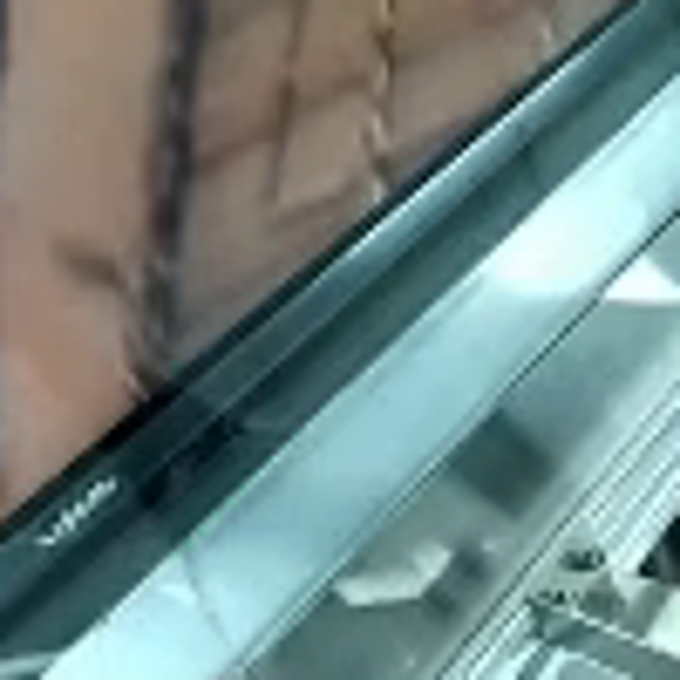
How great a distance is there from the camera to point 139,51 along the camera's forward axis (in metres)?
0.418

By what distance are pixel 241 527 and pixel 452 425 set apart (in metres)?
0.092

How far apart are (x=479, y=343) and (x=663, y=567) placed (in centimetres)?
12.8

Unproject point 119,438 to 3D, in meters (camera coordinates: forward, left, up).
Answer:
(0.411, 0.056, -0.025)

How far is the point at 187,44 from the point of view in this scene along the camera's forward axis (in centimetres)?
43.2

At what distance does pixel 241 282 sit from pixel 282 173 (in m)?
0.036

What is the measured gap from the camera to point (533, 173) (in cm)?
54.6

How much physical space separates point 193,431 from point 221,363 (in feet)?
0.068

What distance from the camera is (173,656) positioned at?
407 millimetres

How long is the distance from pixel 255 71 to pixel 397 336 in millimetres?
88

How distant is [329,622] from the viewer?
45.7cm

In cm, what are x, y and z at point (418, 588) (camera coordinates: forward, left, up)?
(48.6, -2.3, -7.4)

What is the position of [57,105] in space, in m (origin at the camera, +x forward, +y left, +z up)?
(0.398, 0.068, 0.057)

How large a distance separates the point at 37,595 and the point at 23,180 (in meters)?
0.100

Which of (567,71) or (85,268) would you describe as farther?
(567,71)

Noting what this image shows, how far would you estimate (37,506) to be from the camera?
15.41 inches

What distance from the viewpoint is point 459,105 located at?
521 millimetres

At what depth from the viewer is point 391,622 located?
0.476m

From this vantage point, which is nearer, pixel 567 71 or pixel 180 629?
pixel 180 629

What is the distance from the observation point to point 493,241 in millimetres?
525

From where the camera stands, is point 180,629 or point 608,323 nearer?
point 180,629
